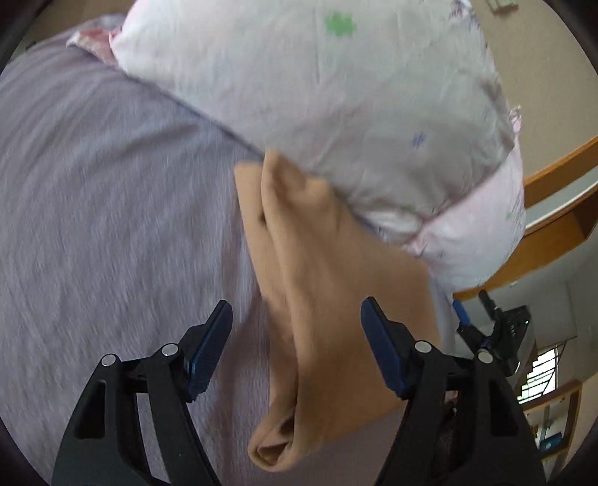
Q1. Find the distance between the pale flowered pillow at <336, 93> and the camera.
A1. About 16 centimetres.

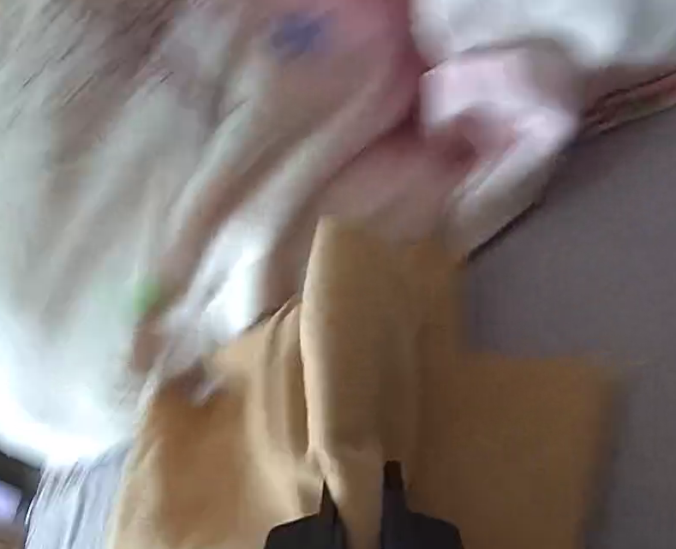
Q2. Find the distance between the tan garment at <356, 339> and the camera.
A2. About 13 centimetres.

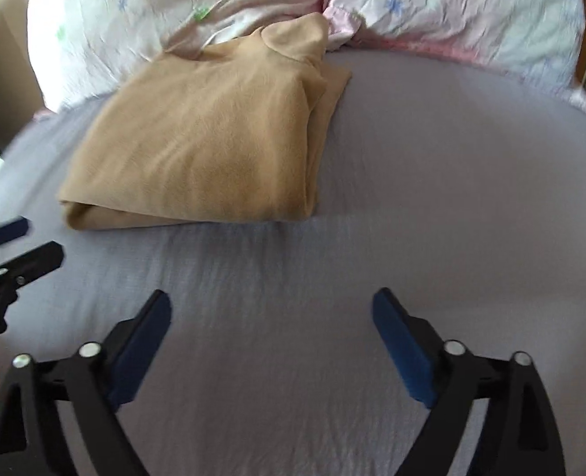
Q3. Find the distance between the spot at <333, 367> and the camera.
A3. About 11 centimetres.

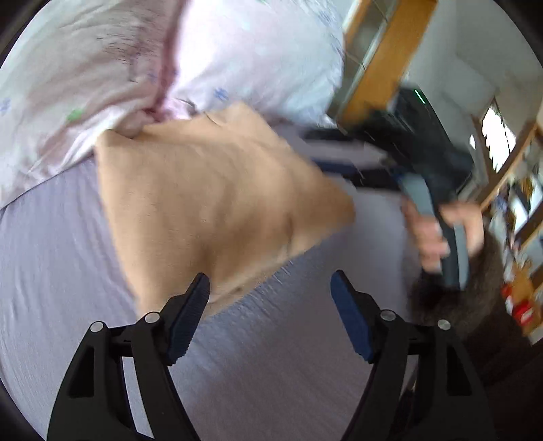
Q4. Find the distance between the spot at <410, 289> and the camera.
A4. About 23 centimetres.

